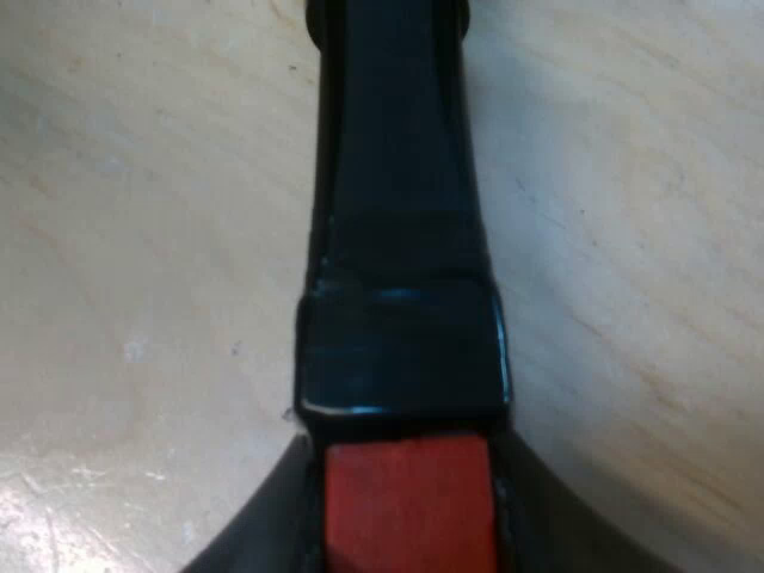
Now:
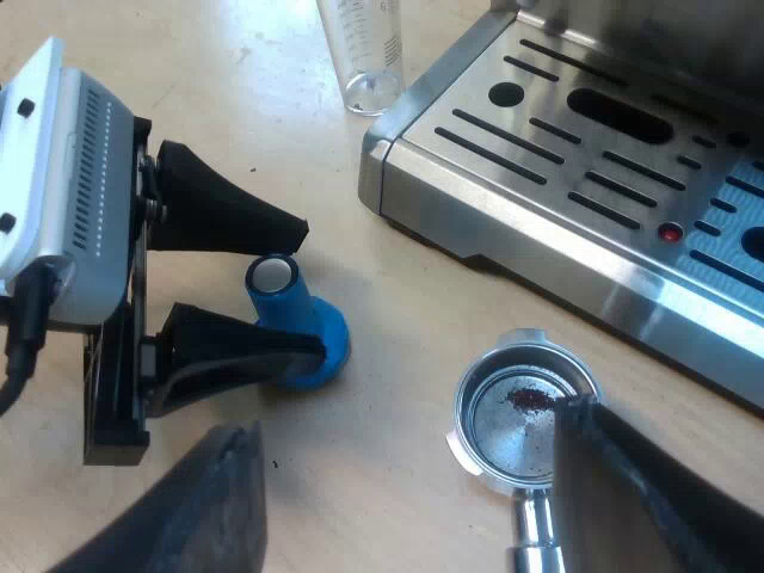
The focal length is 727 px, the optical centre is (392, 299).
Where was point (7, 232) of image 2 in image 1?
out of view
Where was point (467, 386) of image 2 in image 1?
out of view
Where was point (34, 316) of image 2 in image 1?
moved
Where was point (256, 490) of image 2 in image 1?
moved
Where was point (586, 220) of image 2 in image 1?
out of view
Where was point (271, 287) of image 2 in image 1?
out of view
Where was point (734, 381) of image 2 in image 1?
out of view
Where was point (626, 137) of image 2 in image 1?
out of view
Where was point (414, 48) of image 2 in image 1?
out of view
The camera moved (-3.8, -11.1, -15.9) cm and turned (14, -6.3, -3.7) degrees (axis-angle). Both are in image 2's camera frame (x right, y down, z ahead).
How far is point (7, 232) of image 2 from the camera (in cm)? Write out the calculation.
Match in image 1: out of view, so can't triangulate
Estimated depth ≈ 21.6 cm
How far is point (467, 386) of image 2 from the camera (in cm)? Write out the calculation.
Match in image 1: out of view, so can't triangulate
Estimated depth ≈ 29.0 cm
